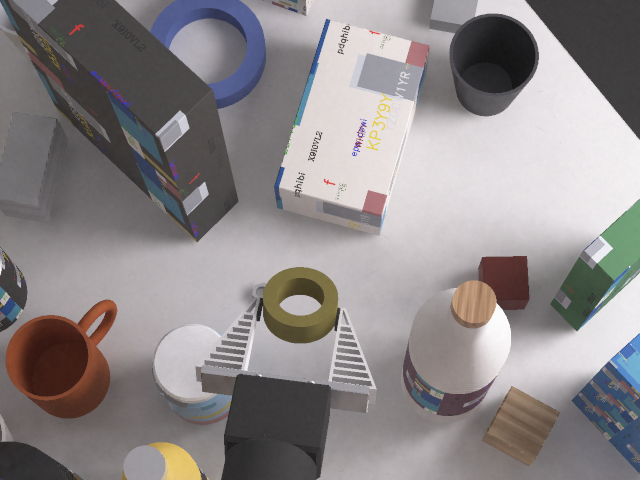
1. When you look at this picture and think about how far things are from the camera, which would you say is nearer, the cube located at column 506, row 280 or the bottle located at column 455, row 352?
bottle
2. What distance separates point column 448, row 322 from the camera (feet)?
3.4
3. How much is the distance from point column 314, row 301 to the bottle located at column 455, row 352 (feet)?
0.9
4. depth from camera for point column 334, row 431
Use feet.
4.2
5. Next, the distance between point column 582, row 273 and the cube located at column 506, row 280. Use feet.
0.4
